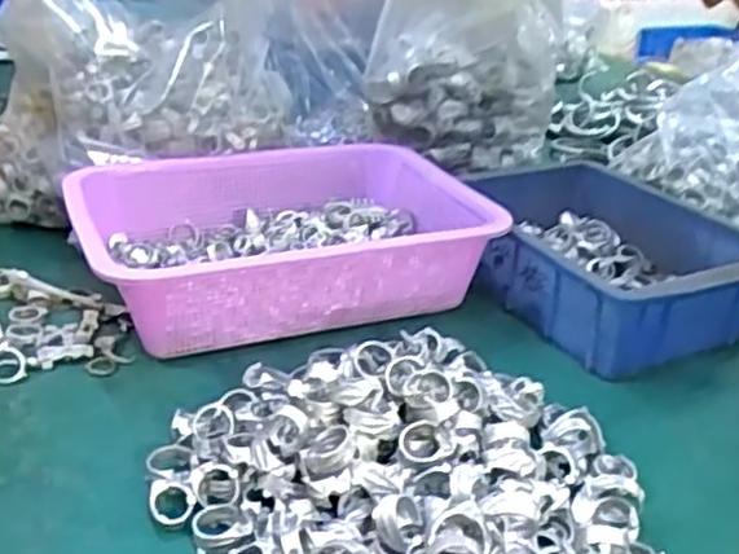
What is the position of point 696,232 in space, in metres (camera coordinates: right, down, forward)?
(0.270, -0.037, 0.695)

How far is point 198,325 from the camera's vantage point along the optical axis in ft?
1.874

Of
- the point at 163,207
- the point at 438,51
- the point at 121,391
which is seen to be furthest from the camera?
the point at 438,51

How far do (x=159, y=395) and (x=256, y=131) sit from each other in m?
0.294

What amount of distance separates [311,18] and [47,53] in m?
0.383

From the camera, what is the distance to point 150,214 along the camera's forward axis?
0.699 metres

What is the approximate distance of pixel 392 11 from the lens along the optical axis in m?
0.846

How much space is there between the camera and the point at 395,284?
2.026 feet

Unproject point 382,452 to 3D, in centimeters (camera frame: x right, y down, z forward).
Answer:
(0.7, 9.5, 45.7)

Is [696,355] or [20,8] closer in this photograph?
[696,355]

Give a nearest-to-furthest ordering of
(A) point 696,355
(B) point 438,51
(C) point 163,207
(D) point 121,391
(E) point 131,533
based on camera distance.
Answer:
(E) point 131,533 < (D) point 121,391 < (A) point 696,355 < (C) point 163,207 < (B) point 438,51

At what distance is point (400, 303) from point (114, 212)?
24.1 cm

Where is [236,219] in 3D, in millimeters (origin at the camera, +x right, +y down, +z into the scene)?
(-114, -49, 726)

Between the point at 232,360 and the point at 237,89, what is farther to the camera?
the point at 237,89

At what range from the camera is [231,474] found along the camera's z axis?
0.444m

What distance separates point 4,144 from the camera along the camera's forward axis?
30.20 inches

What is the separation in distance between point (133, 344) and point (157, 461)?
142 mm

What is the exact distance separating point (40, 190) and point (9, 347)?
22.7cm

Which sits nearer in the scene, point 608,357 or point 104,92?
point 608,357

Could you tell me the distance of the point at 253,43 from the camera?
0.790 m

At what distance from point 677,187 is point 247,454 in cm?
46.0

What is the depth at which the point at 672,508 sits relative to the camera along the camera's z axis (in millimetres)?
460

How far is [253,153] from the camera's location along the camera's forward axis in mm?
741
